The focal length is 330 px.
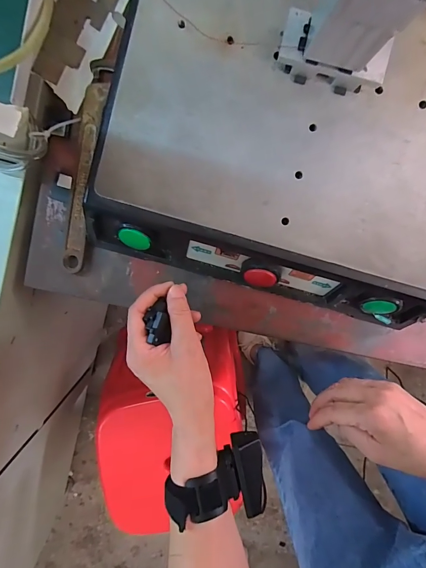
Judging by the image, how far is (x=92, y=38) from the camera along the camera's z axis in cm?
36.8

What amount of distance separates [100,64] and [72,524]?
1278mm

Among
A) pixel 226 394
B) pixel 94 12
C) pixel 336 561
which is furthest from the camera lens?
pixel 226 394

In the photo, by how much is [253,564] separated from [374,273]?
1.247 metres

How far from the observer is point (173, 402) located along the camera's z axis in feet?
0.972

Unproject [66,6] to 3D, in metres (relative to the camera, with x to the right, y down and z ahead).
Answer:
(-0.157, -0.297, 0.356)

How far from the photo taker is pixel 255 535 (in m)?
1.131

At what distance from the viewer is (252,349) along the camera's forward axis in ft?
3.413

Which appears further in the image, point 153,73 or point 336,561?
point 336,561

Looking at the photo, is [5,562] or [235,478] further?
[5,562]

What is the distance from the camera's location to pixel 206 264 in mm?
387

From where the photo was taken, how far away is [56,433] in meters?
0.728

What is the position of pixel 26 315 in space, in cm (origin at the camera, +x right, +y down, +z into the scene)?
(-25.0, 4.2, 44.4)

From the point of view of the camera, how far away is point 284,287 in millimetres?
396

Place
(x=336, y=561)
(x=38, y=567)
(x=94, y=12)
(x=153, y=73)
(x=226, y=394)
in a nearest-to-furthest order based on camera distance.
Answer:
(x=153, y=73) < (x=94, y=12) < (x=336, y=561) < (x=226, y=394) < (x=38, y=567)

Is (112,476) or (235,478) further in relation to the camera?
(112,476)

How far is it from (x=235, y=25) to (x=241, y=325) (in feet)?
1.008

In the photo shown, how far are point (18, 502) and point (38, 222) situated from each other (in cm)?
53.1

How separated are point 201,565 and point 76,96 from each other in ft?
1.573

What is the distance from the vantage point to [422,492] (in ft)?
1.577

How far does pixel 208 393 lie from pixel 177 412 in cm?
3.2

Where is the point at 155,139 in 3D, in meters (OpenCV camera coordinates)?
(-0.053, -0.132, 0.305)

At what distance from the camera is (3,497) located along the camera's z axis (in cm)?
52.5
